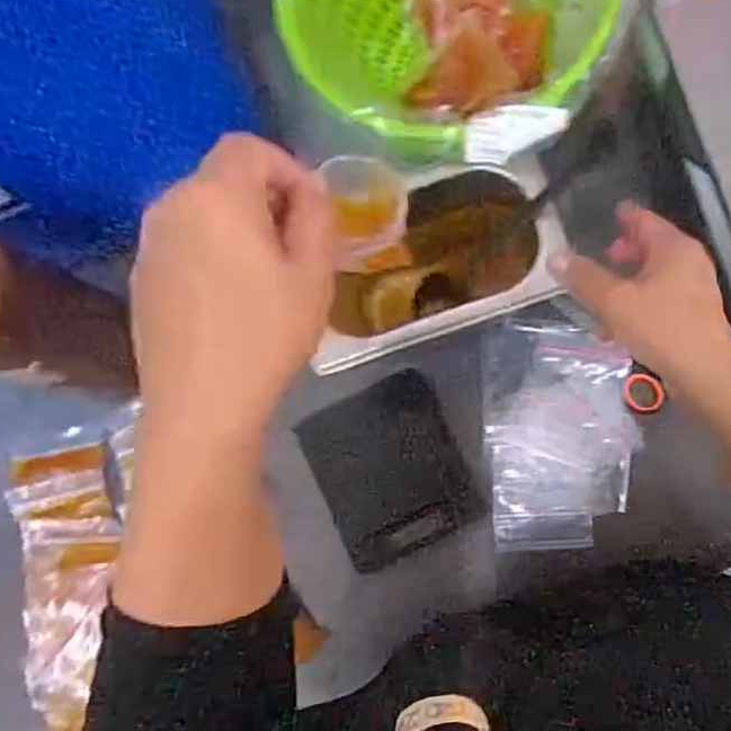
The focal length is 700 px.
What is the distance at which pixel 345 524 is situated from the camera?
0.530 metres

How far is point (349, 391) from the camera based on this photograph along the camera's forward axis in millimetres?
541

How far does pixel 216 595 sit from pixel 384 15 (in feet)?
1.568

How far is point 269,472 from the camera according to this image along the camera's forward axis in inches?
21.04

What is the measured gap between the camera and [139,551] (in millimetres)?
281

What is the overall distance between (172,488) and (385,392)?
28.0cm

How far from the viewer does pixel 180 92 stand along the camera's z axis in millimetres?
588

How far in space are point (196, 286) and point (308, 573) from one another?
0.324m

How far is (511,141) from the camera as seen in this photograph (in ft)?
1.450

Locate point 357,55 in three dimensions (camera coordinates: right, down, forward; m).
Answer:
(0.003, -0.232, 0.580)

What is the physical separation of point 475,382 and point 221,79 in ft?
0.972

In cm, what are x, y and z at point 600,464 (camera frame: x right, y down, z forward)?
(17.4, 7.4, 48.9)

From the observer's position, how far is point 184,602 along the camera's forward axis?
0.939 feet

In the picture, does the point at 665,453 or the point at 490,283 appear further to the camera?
the point at 490,283

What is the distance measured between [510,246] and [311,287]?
0.284 meters

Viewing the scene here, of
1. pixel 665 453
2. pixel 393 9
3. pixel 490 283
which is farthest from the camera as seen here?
pixel 393 9

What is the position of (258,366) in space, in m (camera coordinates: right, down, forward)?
(-0.034, 0.002, 0.269)

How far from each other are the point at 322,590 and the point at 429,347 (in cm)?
19.7

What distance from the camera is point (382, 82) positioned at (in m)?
0.602

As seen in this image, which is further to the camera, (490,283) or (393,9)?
(393,9)

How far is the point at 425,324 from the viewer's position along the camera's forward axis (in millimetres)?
467

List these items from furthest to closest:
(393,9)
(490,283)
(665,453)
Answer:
(393,9) → (490,283) → (665,453)
